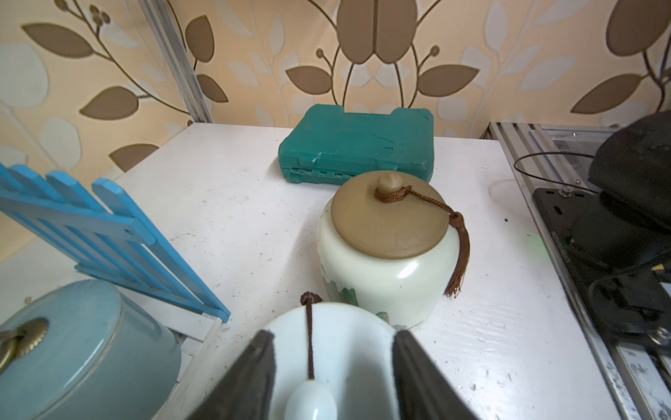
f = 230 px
how far left-right is the flat gold lid relative to the hand
Tell me briefly.
=> Probably 3.8 cm right.
What's the forward offset of the flat gold lid from the fingertips along the tool axis? Tell me briefly.
=> Approximately 8.9 cm.
